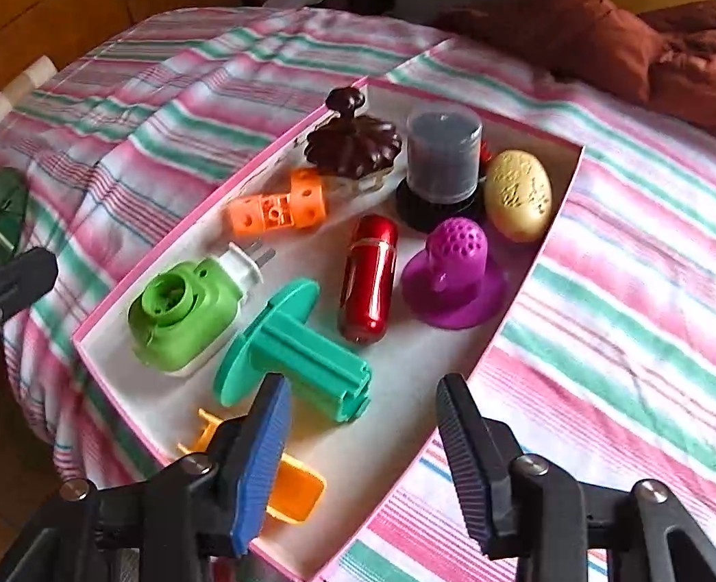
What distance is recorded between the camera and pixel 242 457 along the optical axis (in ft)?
0.260

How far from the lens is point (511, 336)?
211mm

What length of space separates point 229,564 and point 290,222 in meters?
0.198

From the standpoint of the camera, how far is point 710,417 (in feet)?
0.555

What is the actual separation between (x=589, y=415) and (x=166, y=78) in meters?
0.571

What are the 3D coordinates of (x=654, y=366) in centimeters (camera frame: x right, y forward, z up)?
(16.7, 19.2, -4.5)

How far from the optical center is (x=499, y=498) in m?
0.072

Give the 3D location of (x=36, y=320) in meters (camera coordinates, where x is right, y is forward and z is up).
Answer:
(-0.246, 0.253, -0.026)

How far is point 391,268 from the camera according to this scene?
22.4 centimetres

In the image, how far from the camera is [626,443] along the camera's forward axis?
0.564ft

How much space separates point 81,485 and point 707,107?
498 mm

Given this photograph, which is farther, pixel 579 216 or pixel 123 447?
pixel 579 216

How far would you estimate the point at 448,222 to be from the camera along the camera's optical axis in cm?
20.2

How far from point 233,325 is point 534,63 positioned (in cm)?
39.6

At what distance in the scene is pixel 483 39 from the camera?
0.394m

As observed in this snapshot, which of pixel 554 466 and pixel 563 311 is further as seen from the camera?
pixel 563 311
